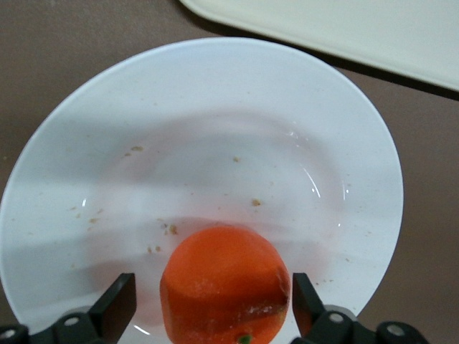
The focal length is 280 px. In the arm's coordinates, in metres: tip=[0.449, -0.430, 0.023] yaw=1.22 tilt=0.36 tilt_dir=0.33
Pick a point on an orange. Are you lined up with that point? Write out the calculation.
Orange: at (224, 283)
Spot straight below the gripper: (214, 280)
Gap right in the image ≈ 0.001 m
Gap up in the image ≈ 0.021 m
Image right, in the arm's axes = (cos(yaw), sin(yaw)) = (cos(1.22), sin(1.22)) = (0.344, 0.939)
Image up, in the arm's axes = (-sin(yaw), cos(yaw)) = (-0.939, 0.344)
Move = gap right · image right + gap up · image up = 0.001 · (0.344, 0.939) + 0.021 · (-0.939, 0.344) = (-0.019, 0.008) m
Goal = tip + move = (0.449, -0.430) + (-0.019, 0.008) = (0.430, -0.422) m
Length of the move = √((-0.019)² + 0.008²) = 0.021 m
Lined up (within 0.02 m)? 0.021 ≥ 0.02, so no
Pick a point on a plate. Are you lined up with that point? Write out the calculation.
Plate: at (216, 121)
Spot straight below the gripper: (214, 280)
Gap right in the image ≈ 0.009 m
Gap up in the image ≈ 0.089 m
Image right, in the arm's axes = (cos(yaw), sin(yaw)) = (cos(1.22), sin(1.22)) = (0.344, 0.939)
Image up, in the arm's axes = (-sin(yaw), cos(yaw)) = (-0.939, 0.344)
Move = gap right · image right + gap up · image up = 0.009 · (0.344, 0.939) + 0.089 · (-0.939, 0.344) = (-0.080, 0.039) m
Goal = tip + move = (0.449, -0.430) + (-0.080, 0.039) = (0.369, -0.391) m
Length of the move = √((-0.080)² + 0.039²) = 0.089 m
Lined up (within 0.02 m)? 0.089 ≥ 0.02, so no
